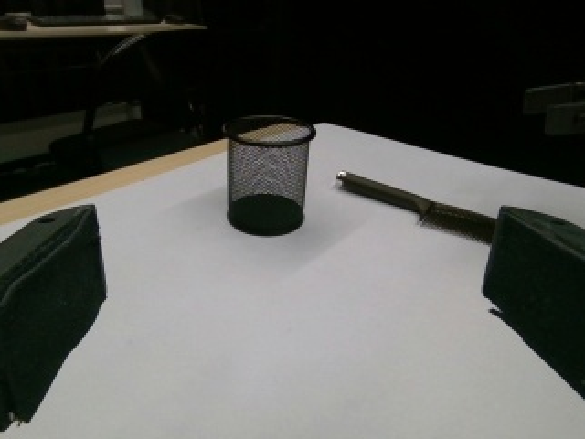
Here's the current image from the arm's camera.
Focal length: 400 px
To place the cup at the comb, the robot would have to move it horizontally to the right in the image.
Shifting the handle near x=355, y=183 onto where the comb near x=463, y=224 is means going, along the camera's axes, 10.2 cm to the right, 4.8 cm down and 6.0 cm back.
